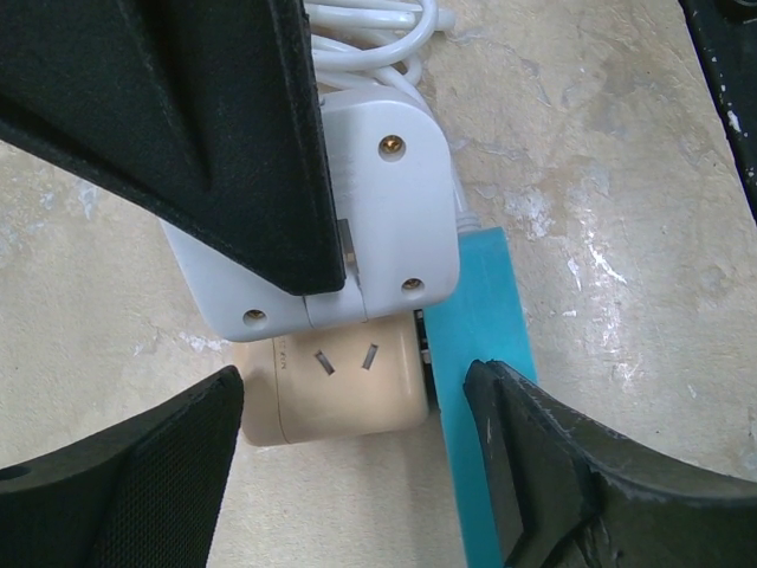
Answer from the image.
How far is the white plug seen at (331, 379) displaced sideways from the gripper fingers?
0.01 m left to line up with the white plug seen at (331, 379).

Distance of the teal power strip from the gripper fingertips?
That's about 0.04 m.

